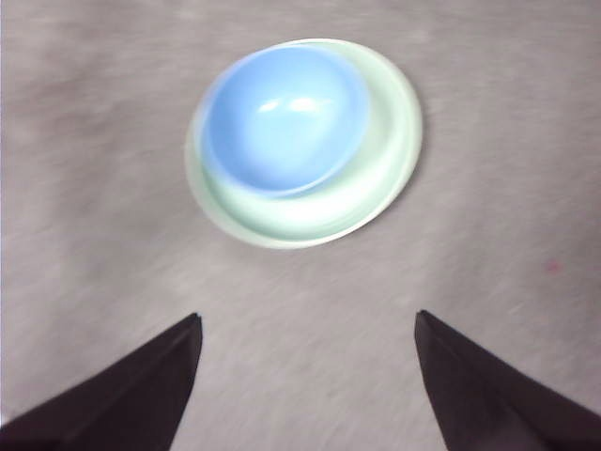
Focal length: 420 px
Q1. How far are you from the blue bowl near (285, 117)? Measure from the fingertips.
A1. 31.7 cm

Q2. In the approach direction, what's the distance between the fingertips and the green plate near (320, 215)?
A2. 24.2 cm

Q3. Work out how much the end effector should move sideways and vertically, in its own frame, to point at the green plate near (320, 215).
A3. 1.1 cm right, then 5.4 cm down

